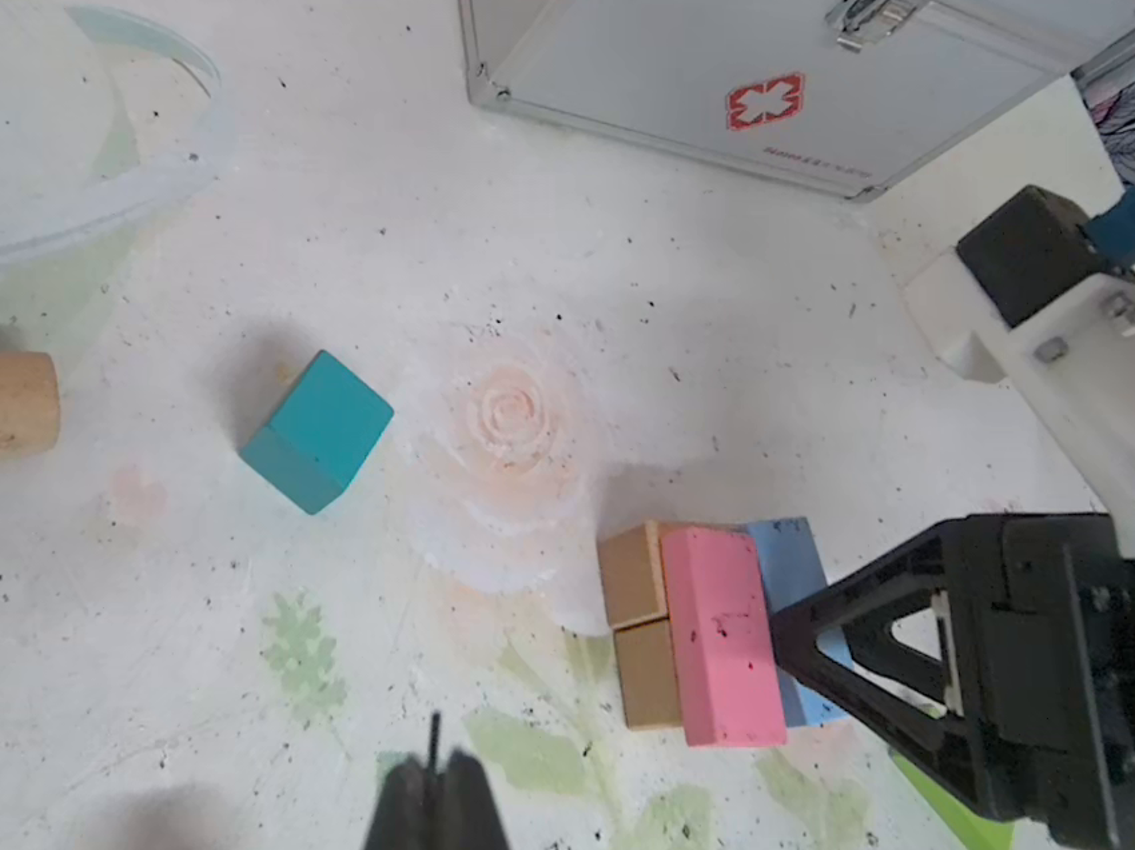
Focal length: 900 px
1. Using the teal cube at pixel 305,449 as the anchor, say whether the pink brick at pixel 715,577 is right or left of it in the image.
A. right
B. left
A
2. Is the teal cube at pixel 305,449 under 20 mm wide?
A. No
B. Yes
A
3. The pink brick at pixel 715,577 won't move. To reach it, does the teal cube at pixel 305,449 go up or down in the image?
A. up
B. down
B
